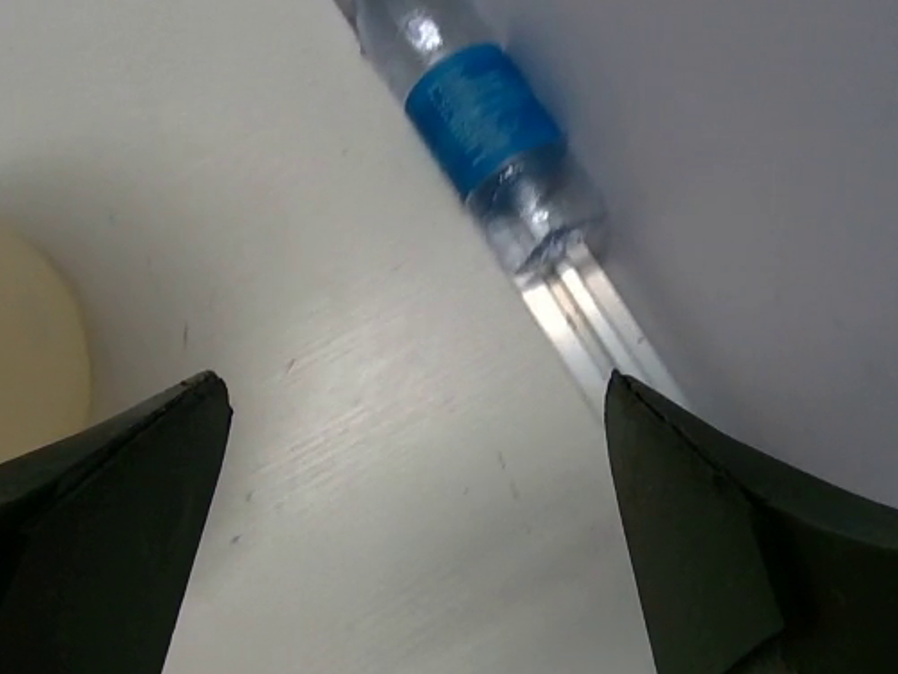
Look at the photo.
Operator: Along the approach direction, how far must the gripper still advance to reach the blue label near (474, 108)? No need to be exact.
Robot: about 21 cm
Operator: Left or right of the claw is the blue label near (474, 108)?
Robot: right
